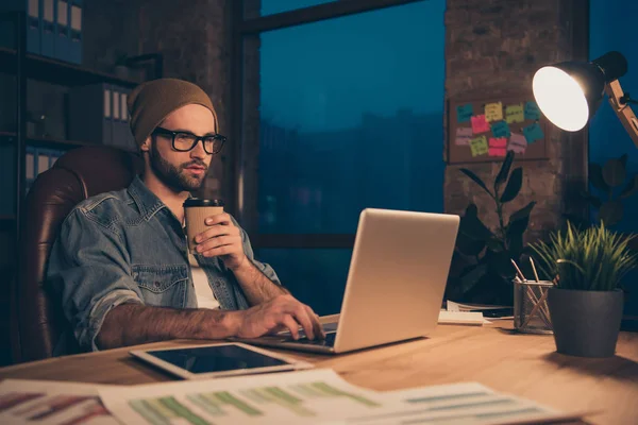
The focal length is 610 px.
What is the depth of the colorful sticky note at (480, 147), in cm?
305.1
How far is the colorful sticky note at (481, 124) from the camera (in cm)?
304.5
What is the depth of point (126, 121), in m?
3.730
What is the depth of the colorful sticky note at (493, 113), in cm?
300.1
